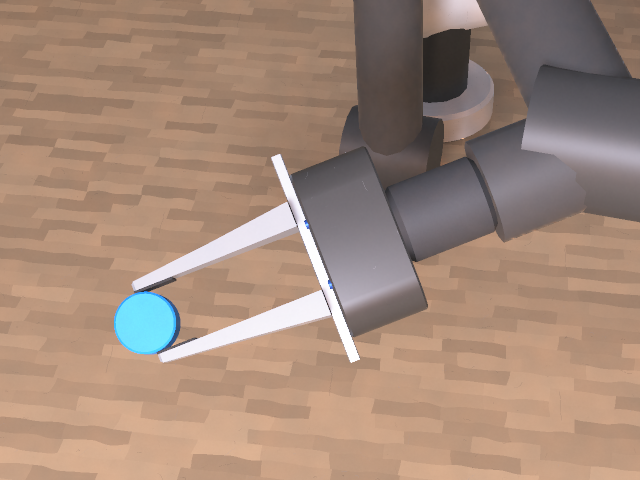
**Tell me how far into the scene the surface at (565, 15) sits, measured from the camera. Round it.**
3 feet.

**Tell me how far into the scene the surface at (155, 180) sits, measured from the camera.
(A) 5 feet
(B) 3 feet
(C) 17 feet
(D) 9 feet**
(A)

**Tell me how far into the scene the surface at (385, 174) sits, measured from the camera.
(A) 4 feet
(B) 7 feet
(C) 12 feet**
(A)

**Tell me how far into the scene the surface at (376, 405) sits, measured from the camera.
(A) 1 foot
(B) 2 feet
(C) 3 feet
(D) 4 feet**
(D)

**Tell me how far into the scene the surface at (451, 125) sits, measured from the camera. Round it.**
5 feet.

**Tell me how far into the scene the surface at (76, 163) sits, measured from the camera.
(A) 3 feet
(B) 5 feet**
(B)

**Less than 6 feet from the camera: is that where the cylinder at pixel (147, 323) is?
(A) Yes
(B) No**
(A)

